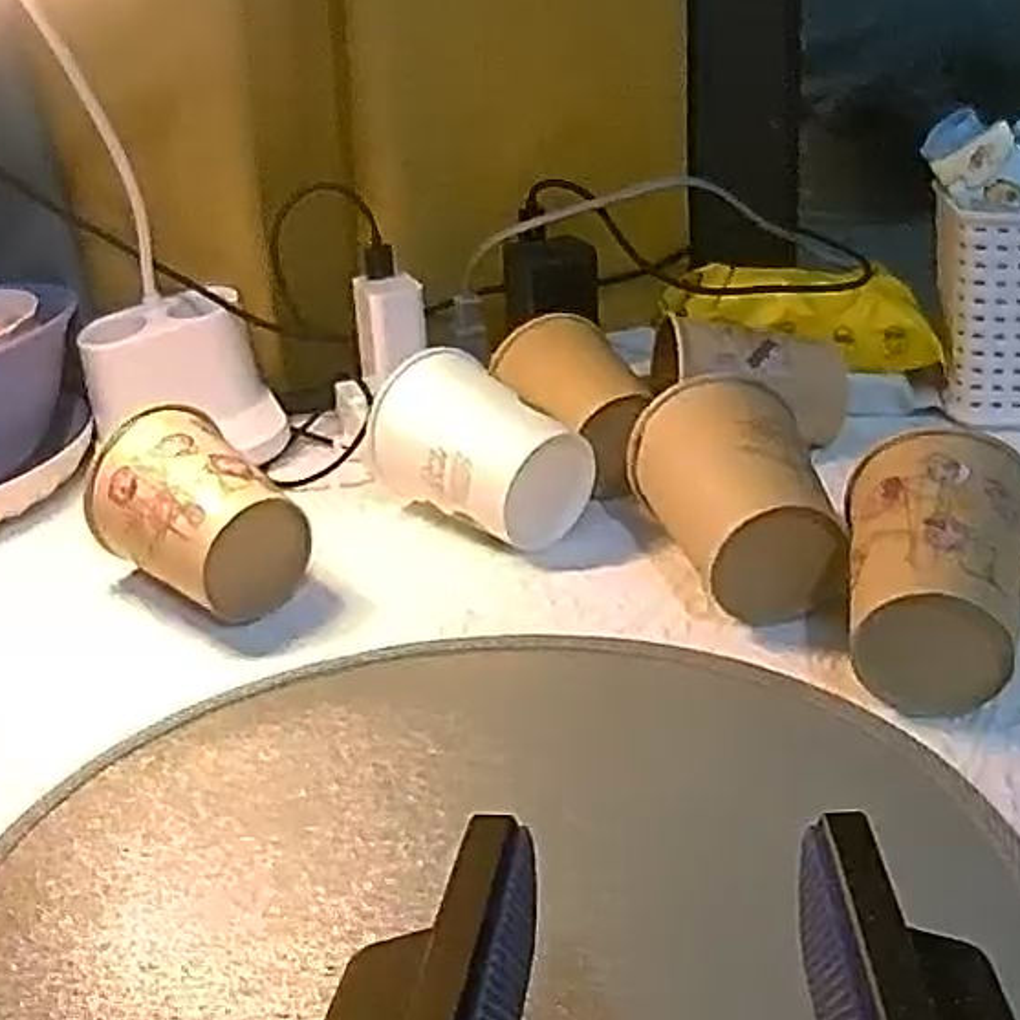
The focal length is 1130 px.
Would it be false to say the tan paper cup located at [715, 455] is to the left of the brown paper cup located at [176, 504] from the camera's view?
yes

Mirror the photo across its vertical centre line. From the brown paper cup located at [176, 504], which way is the tan paper cup located at [715, 455] now, right or left?
left

